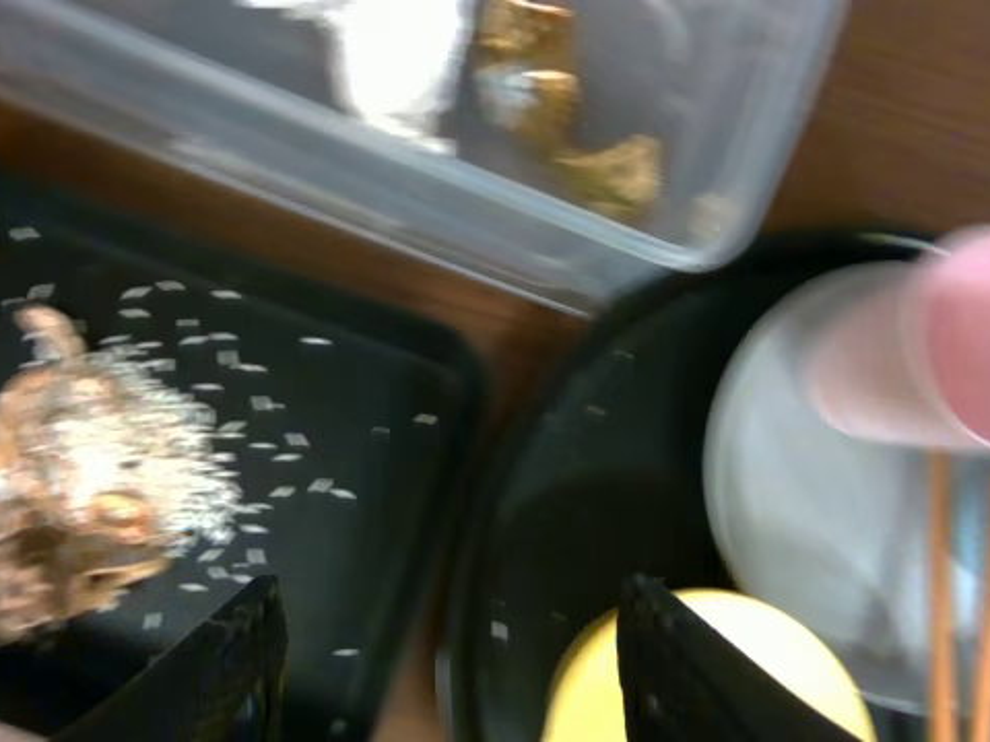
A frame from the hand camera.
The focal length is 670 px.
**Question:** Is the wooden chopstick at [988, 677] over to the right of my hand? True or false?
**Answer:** true

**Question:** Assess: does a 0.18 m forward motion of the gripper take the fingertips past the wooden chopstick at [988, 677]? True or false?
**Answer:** true

